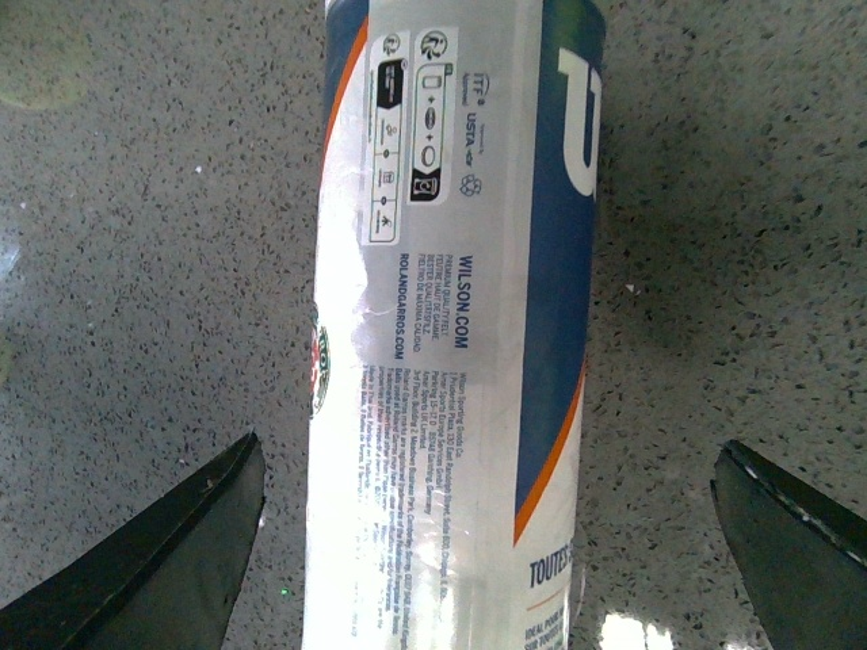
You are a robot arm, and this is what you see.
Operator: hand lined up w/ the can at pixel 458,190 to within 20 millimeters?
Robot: No
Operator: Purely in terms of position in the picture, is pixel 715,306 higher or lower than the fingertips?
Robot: Higher
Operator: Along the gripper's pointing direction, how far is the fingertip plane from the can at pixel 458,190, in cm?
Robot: 3.8 centimeters
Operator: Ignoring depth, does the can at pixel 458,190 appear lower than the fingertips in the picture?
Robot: No
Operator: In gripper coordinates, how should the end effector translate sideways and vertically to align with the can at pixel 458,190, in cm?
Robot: Left 0.3 centimeters, up 3.8 centimeters
